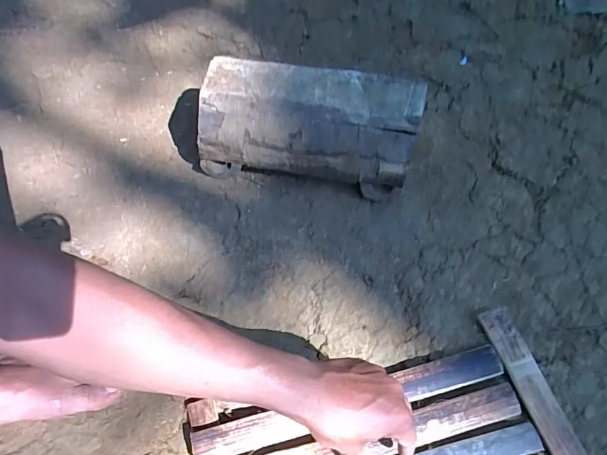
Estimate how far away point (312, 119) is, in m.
0.552
